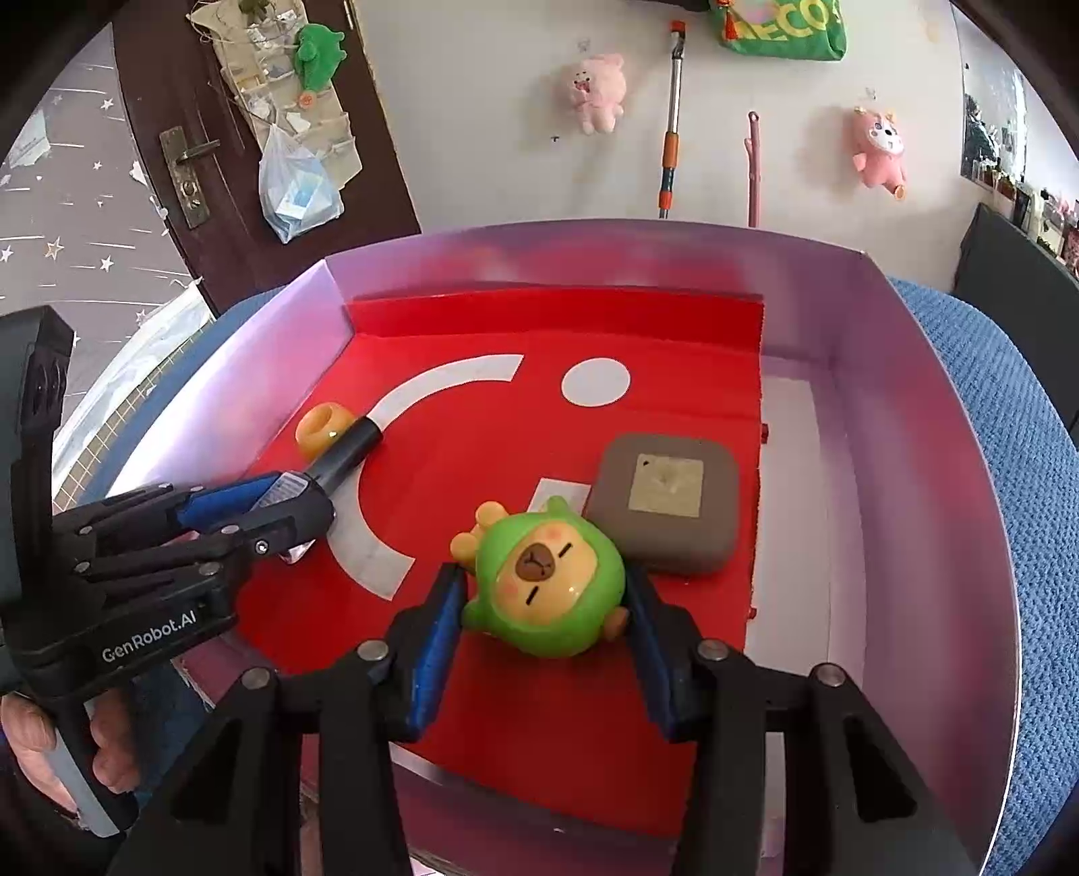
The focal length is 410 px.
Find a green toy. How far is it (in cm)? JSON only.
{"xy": [548, 573], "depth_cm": 9.8}
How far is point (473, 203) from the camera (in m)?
1.127
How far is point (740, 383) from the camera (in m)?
0.168
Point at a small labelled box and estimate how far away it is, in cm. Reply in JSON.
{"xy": [665, 494], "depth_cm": 12.4}
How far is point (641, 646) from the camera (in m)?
0.089
